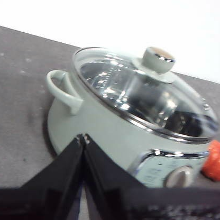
| the pot seen at (105, 130) left/right of gripper | Right. |
| the pot seen at (105, 130) along-axis distance ahead of gripper | 13.9 centimetres. |
